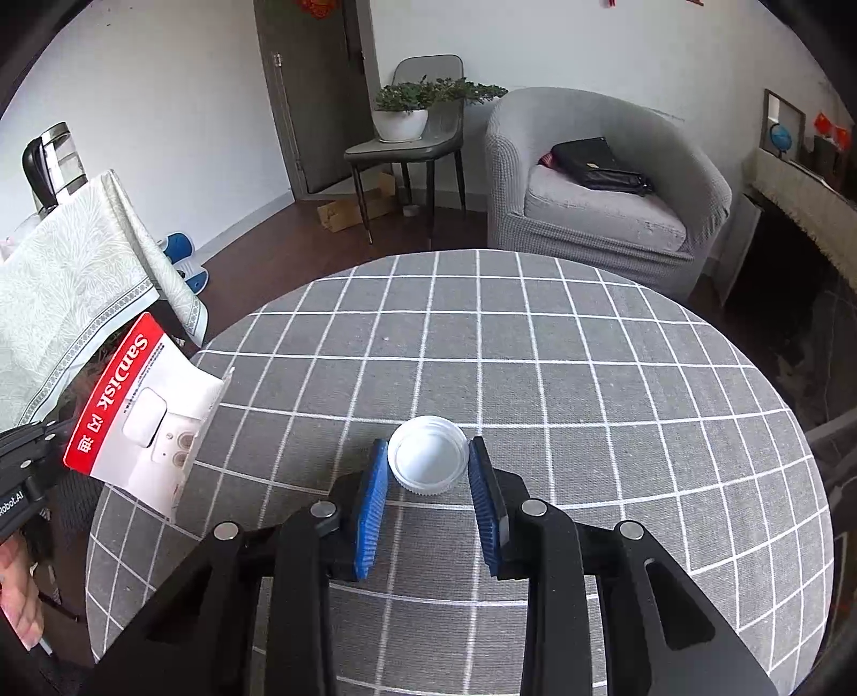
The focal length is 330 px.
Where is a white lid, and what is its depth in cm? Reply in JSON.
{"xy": [427, 453], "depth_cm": 12.2}
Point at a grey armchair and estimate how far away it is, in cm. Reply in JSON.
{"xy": [653, 240], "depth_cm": 69.3}
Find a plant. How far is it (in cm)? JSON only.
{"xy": [403, 95], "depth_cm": 86.4}
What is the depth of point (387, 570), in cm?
11.0
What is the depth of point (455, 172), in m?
1.41
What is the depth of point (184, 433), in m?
0.12
